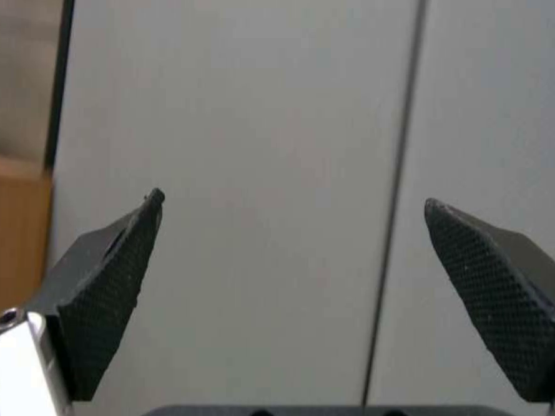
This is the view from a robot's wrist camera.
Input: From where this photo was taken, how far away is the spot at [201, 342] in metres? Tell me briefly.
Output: That's 0.47 m.
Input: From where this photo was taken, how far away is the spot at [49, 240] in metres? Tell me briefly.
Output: That's 0.52 m.
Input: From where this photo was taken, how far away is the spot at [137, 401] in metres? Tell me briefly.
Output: That's 0.49 m.
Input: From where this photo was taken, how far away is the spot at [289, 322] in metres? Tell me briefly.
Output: That's 0.45 m.
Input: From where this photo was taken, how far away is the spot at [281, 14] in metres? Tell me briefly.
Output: That's 0.45 m.
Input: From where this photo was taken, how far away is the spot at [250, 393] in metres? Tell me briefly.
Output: That's 0.46 m.
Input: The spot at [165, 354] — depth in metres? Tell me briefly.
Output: Around 0.48 m.
